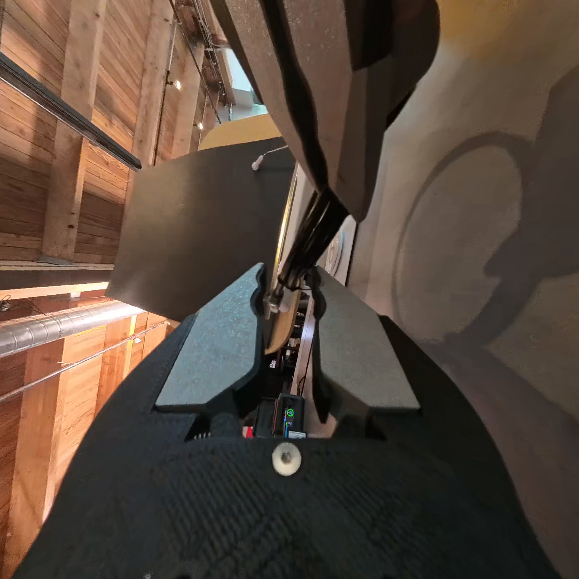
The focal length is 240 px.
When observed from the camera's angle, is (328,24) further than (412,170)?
No

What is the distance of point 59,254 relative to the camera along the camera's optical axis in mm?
2679

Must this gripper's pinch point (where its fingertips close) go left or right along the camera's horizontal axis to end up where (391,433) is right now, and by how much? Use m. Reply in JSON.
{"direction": "right", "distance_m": 0.024}

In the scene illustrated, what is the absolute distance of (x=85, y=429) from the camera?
392.8cm

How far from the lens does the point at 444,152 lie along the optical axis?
0.551ft

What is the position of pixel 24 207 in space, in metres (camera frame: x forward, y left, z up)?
(2.410, 2.631, 0.812)

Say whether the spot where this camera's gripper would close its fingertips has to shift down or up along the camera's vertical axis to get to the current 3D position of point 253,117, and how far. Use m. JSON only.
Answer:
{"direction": "up", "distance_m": 0.246}

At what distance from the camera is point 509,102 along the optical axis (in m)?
0.121

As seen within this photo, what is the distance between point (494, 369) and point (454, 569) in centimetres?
9.0

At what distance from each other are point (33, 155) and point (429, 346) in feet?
12.180

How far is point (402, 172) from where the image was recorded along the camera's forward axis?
23.2 cm

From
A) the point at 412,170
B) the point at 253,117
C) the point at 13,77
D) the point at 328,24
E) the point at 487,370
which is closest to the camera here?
the point at 328,24

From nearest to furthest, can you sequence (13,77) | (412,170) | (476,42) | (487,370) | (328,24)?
(328,24) → (487,370) → (476,42) → (412,170) → (13,77)

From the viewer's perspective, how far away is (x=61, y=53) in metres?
2.496

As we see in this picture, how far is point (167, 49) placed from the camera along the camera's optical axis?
3727 millimetres

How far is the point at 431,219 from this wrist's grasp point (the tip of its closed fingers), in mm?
106

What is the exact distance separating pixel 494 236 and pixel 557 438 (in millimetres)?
83

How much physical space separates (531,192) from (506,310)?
5.0 centimetres

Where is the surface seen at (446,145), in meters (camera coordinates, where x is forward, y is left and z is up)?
(0.167, -0.108, 0.099)

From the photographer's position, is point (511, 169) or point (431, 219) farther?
point (431, 219)

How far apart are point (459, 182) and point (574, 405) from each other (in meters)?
0.124

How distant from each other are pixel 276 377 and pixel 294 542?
1.719m

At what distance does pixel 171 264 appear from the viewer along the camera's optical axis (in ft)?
1.352

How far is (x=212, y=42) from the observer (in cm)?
482.9

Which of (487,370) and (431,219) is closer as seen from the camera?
(487,370)

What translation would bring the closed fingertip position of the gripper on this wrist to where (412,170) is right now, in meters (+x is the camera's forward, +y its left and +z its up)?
(0.059, -0.107, 0.089)

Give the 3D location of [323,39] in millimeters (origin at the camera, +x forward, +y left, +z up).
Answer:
(70, -10, 72)
